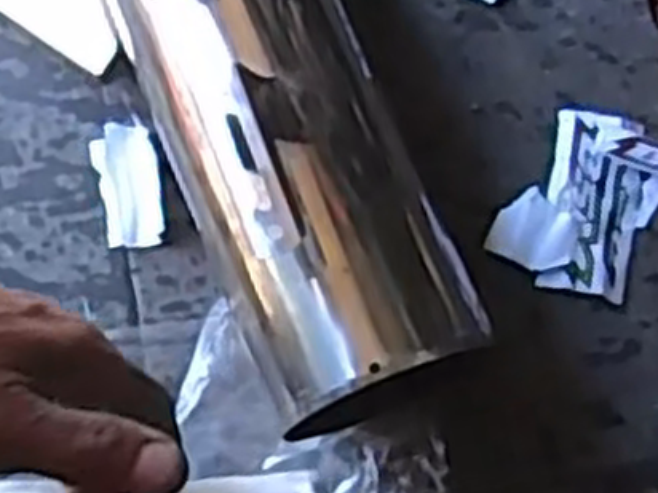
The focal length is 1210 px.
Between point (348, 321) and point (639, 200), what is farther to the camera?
point (639, 200)

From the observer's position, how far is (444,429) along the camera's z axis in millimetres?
561

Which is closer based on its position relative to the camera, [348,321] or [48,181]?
[348,321]

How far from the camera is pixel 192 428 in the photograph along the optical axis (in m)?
0.564

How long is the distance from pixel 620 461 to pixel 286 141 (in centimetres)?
21.9

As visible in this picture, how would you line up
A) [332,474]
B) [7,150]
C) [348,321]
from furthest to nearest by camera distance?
[7,150]
[332,474]
[348,321]

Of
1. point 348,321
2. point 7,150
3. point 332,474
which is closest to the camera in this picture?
point 348,321

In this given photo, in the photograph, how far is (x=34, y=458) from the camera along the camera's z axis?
38.4 centimetres

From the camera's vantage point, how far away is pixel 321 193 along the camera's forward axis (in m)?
0.495

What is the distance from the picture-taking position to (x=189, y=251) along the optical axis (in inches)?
23.34

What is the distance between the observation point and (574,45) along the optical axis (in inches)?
23.98

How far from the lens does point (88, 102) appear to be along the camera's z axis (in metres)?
0.614

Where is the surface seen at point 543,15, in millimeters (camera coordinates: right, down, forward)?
(110, -119, 615)

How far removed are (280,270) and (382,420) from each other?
110mm

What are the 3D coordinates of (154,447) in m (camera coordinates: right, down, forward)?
(-0.056, 0.065, 0.394)

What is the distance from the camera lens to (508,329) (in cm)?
57.6

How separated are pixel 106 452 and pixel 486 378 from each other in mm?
232

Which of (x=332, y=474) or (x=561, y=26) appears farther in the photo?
(x=561, y=26)

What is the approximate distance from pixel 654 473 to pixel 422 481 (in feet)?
0.358

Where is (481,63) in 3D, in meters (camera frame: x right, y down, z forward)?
(0.077, -0.093, 0.611)

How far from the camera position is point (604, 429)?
1.836 ft

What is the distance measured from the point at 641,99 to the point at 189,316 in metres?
0.248

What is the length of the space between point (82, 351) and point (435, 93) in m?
0.262
